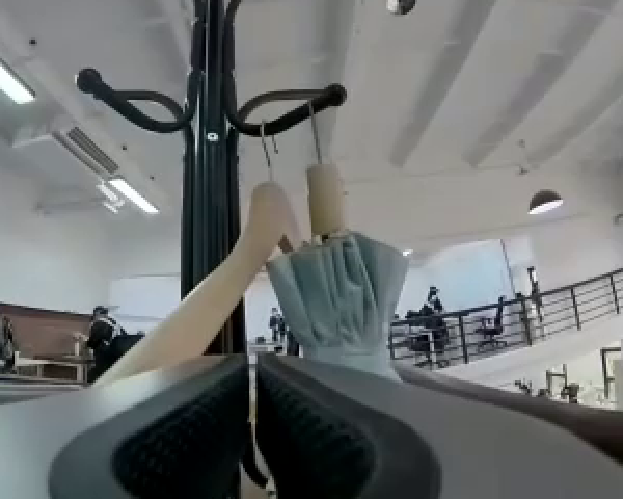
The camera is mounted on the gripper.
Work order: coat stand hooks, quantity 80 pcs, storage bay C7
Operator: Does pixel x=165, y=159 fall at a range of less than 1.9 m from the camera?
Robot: No.
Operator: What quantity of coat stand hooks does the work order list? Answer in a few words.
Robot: 80 pcs
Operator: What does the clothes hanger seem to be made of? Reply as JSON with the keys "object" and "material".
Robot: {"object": "clothes hanger", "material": "wood"}
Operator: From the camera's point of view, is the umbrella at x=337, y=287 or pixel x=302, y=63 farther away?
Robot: Pixel x=302, y=63.
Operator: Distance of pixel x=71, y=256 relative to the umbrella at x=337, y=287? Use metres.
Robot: Approx. 5.11 m.
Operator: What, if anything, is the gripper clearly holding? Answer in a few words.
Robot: Nothing that can be seen
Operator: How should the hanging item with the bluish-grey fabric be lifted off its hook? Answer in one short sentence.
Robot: Hold it steady and raise it gently until its loop clears the end of the hook.
